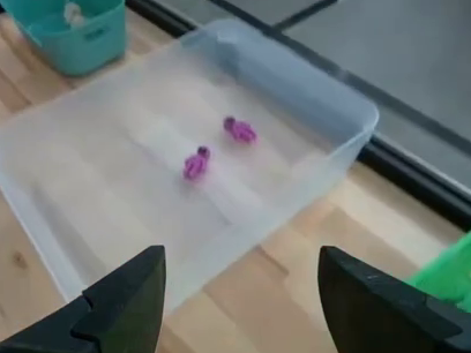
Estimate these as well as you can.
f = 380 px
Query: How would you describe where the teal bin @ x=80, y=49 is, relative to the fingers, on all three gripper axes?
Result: Left by 0.151 m; up by 0.071 m; forward by 0.330 m
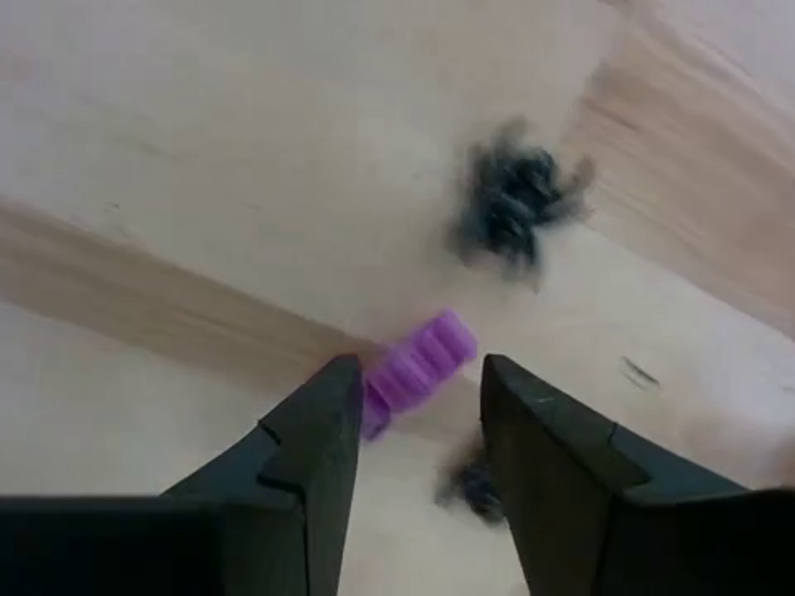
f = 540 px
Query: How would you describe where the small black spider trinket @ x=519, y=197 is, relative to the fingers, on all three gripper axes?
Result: Right by 0.019 m; up by 0.035 m; forward by 0.019 m
